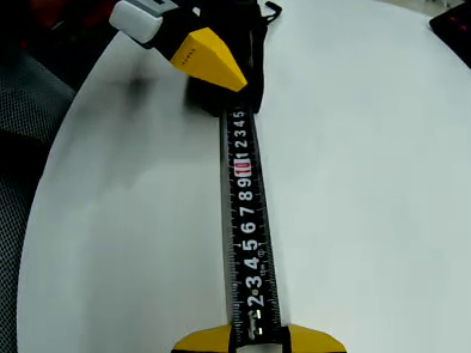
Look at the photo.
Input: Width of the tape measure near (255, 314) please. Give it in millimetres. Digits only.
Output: 22
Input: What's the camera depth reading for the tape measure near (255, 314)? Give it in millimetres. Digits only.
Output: 109
